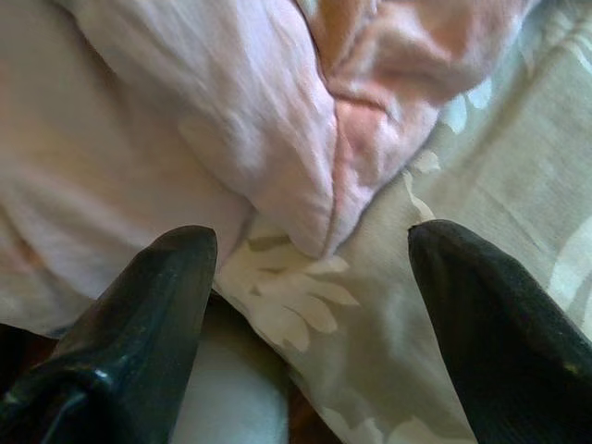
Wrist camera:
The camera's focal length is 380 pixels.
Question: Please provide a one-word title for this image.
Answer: Fabrics

Question: Less than 0.06 m between the lens and pixel x=456, y=76? Return a boolean.
Answer: False

Question: How far does the camera sit from the grey flowered sheet at x=393, y=287? No need to be exact.
Answer: Close to 0.13 m.

Question: The spot at x=278, y=139 — depth? No need to be exact.
Answer: About 0.09 m from the camera.

Question: From this vantage point, how far off is pixel x=160, y=301? No need to be exact.
Answer: 0.06 m, roughly.

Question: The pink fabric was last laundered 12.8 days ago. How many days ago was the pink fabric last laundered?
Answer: The pink fabric was last laundered 12.8 days ago.

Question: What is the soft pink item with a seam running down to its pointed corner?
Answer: A piece of pink fabric

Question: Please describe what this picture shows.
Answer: Two dark gripper fingers are positioned over a soft pink piece of fabric lying on a greyish cloth with a pale floral pattern.

